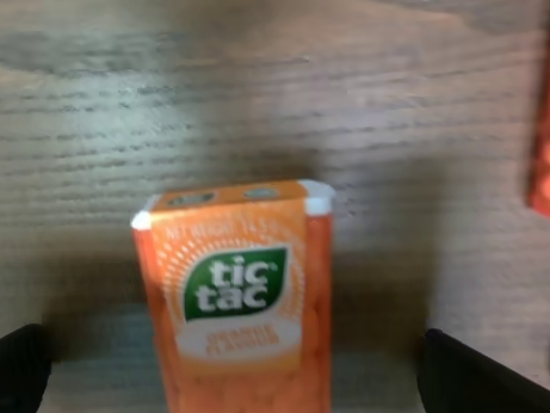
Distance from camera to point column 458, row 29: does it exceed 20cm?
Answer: No
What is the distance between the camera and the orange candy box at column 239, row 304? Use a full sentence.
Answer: The z-distance from the camera to the orange candy box at column 239, row 304 is 7.8cm.
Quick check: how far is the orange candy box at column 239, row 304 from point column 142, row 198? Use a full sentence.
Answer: The segment joining the orange candy box at column 239, row 304 and point column 142, row 198 has a length of 3.2cm.
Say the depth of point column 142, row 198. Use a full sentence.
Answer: The distance between the camera and point column 142, row 198 comes out to 8.5cm.
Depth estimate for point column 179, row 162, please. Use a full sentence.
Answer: The photo places point column 179, row 162 at a depth of 8.4cm.
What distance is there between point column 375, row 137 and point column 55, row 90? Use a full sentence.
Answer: The real-world distance between point column 375, row 137 and point column 55, row 90 is approximately 7.0cm.
